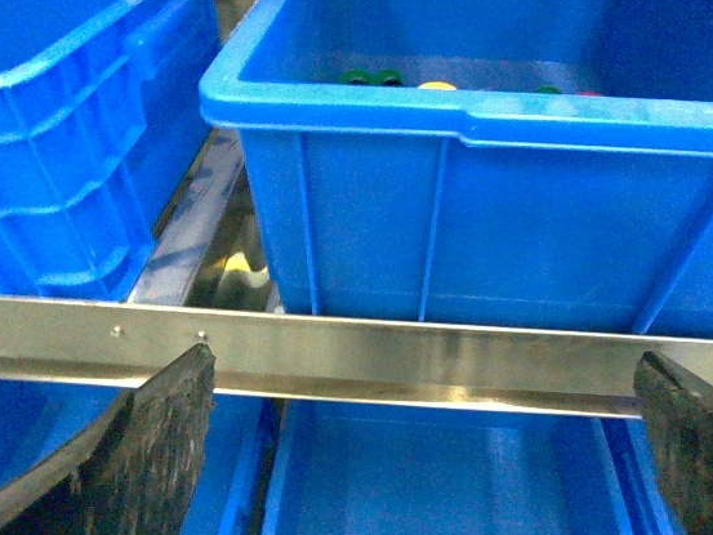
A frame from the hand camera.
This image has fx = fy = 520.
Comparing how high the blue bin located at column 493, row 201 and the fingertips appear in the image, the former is higher.
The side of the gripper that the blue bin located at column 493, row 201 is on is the right.
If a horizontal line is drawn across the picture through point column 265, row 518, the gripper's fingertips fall above it.
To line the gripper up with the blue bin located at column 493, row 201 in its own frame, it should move 4.9 cm right and 3.5 cm down.
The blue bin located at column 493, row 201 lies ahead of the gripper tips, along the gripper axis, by 15.1 cm.
